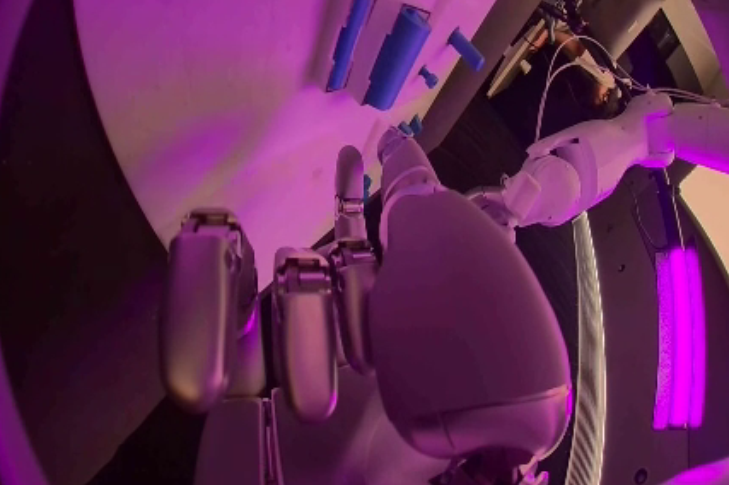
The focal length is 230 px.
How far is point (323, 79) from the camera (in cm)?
11.8
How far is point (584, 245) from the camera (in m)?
2.281
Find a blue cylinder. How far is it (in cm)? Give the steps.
Pixel: (402, 46)
Endpoints: (373, 104), (418, 14)
Span in pixels = √((418 − 373)² + (104 − 14)²) = 101 px
Actual span ≈ 5.8 cm
Distance from the camera = focal length × actual span ÷ span in pixels = 230 × 5.8 ÷ 101 = 13.2 cm
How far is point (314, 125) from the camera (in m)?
0.161
